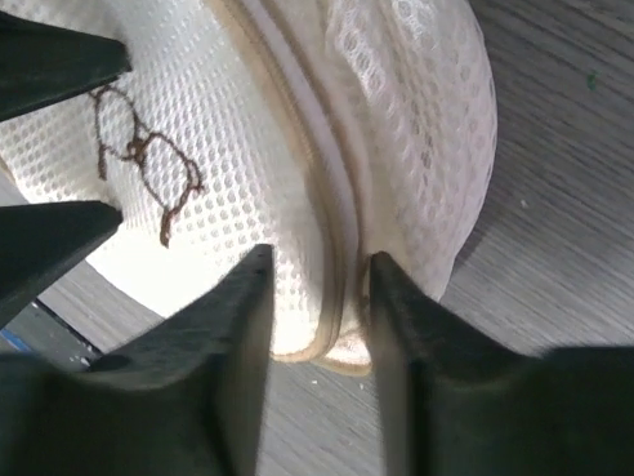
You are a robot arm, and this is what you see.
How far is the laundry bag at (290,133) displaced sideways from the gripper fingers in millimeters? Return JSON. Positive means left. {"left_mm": 5}
